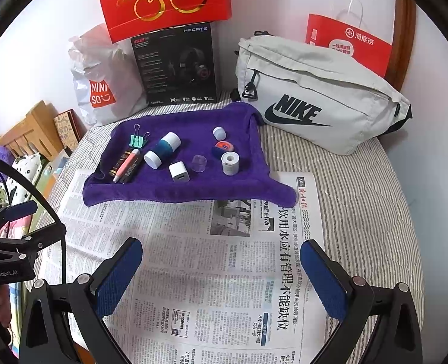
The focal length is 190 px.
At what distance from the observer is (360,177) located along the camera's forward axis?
0.314 m

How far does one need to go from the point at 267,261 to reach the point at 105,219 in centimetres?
29.3

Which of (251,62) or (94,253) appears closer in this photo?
(94,253)

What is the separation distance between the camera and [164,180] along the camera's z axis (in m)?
0.331

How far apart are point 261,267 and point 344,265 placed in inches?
5.25

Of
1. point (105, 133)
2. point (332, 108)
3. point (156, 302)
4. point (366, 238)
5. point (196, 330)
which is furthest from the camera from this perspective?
point (105, 133)

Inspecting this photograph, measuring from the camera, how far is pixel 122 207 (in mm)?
307

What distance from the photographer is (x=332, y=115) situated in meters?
0.297

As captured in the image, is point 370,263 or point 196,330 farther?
point 370,263

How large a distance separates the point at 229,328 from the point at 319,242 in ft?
0.581

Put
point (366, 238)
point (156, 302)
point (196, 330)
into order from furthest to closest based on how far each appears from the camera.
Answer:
point (366, 238) > point (156, 302) > point (196, 330)

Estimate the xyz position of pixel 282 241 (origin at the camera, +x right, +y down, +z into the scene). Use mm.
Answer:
(86, 87, 254)

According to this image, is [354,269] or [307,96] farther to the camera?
[307,96]

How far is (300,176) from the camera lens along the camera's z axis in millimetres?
311

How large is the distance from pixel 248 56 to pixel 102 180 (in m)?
0.403

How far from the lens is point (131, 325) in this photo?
0.181 m

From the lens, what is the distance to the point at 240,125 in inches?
15.71

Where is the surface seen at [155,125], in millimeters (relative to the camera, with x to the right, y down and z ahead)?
(-165, -139, 415)

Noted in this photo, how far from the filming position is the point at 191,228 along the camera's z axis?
10.96 inches

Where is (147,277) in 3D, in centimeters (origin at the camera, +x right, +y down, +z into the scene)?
(-11.0, 13.6, 22.5)

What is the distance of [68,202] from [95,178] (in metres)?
0.115

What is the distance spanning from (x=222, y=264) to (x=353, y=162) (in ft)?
1.139

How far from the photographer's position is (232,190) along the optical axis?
0.286m
